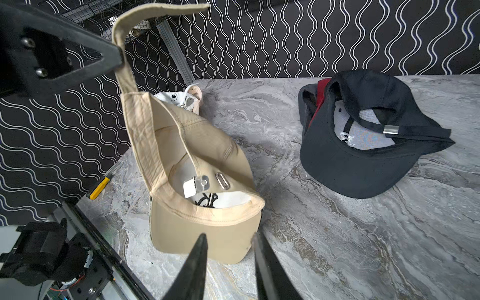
sideways move to the silver metal buckle at (x=390, y=129) (mm; positive means right): 297
claw alignment to the strap at (x=119, y=36) (mm; positive means right and up): -112, 104
the silver metal buckle at (x=390, y=129) offset from the fingertips along pointing direction (mm): 237
end effector advance needed to reach the strap at (x=119, y=36) (mm): 127
